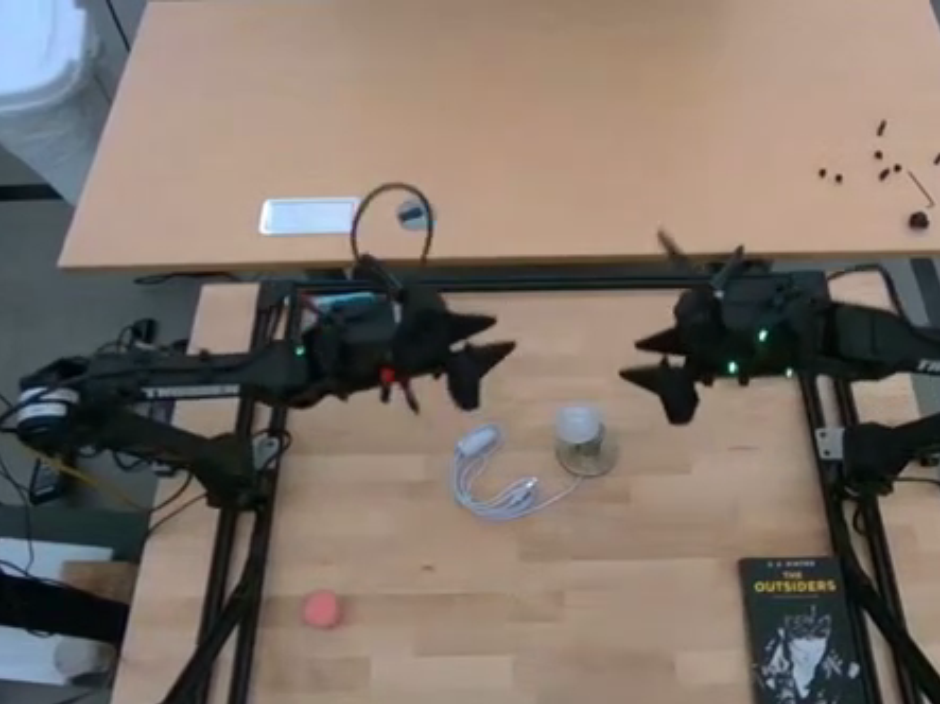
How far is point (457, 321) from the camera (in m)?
0.852
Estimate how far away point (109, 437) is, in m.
0.749
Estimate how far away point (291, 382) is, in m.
0.727
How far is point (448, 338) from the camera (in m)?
0.865
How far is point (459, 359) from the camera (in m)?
0.759
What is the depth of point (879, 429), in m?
0.906
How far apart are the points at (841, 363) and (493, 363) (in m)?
0.386
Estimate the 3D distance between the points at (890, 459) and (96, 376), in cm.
92.9
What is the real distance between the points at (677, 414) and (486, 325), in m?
0.280
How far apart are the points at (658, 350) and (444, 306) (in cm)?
27.5
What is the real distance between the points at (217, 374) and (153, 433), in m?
0.166
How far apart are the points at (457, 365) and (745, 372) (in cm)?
31.7
